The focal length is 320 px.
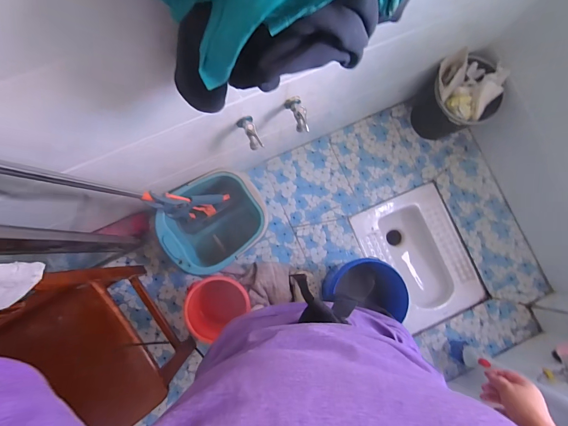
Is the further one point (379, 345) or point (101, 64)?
point (101, 64)

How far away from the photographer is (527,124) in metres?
1.180

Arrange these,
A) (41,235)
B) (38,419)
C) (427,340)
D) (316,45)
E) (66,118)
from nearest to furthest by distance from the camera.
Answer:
(38,419), (316,45), (66,118), (41,235), (427,340)

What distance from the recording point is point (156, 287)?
4.165 feet

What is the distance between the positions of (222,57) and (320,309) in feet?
1.025

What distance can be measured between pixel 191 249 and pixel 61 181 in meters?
0.513

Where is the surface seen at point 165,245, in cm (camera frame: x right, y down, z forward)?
(-41.0, 11.2, 110.2)

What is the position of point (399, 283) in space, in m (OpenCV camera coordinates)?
(0.385, 0.237, 1.064)

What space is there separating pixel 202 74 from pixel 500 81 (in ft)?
3.931

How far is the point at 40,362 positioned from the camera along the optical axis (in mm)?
809

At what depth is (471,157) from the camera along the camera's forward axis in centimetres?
139.6

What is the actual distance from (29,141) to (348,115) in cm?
110.4

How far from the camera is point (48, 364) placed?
816mm

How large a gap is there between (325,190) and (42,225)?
3.242 ft

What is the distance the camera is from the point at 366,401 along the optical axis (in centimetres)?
20.9

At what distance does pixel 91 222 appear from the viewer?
1074 mm

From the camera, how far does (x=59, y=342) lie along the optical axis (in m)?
0.821

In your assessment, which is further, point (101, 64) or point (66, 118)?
point (66, 118)

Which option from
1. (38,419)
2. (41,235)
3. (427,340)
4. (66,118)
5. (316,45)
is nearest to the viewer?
(38,419)

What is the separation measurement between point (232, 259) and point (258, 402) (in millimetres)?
955

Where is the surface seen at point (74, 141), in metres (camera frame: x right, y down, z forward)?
(-0.417, -0.143, 0.633)

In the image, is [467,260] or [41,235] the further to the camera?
[467,260]

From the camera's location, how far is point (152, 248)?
127.4 centimetres
